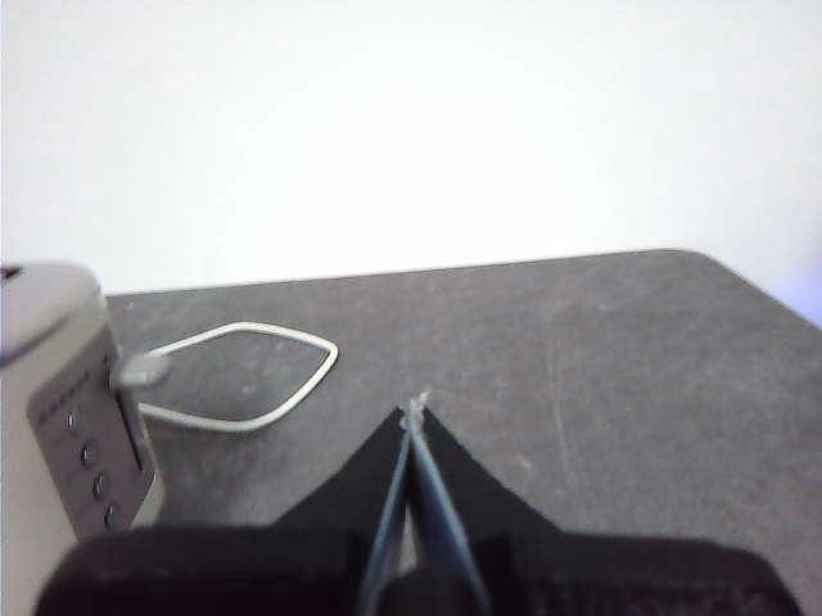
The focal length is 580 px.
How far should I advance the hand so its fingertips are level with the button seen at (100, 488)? 13.1 centimeters
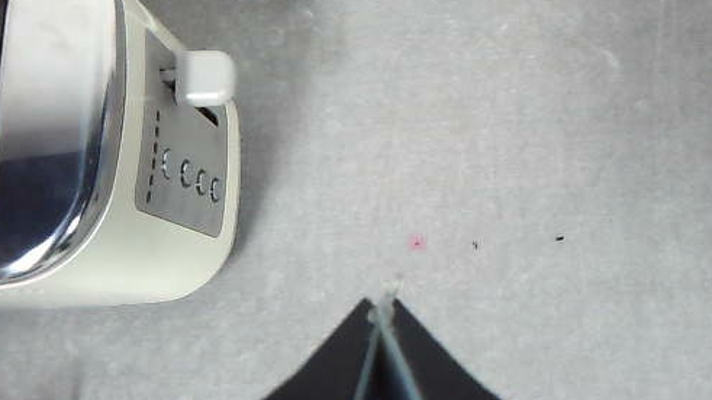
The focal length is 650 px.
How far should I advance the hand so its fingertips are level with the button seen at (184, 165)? 19.1 centimeters
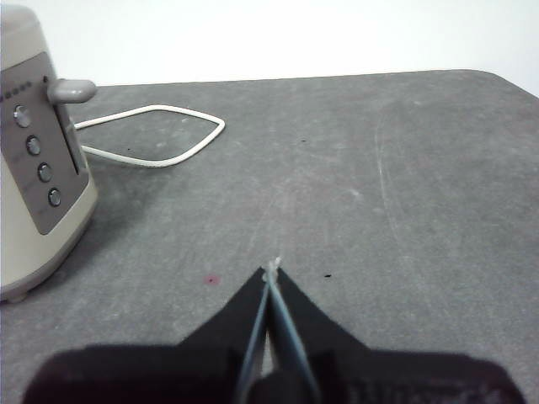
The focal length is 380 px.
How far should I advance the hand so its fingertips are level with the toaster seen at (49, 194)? 14.1 centimeters
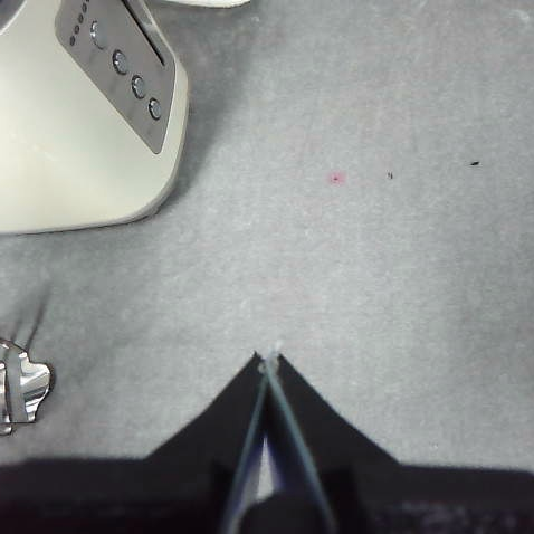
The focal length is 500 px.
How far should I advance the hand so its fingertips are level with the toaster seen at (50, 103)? 15.8 centimeters
